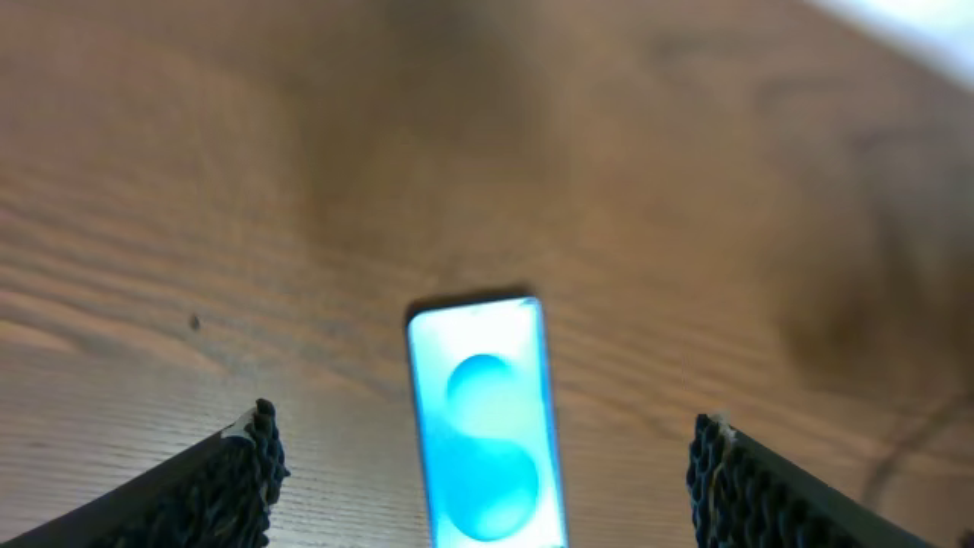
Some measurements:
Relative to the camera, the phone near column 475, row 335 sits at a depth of 10.5 inches.
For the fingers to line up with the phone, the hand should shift 0.3 inches left.
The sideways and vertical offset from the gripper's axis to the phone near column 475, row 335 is 0.3 inches left and 2.9 inches down.
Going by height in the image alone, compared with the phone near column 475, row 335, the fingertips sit lower.
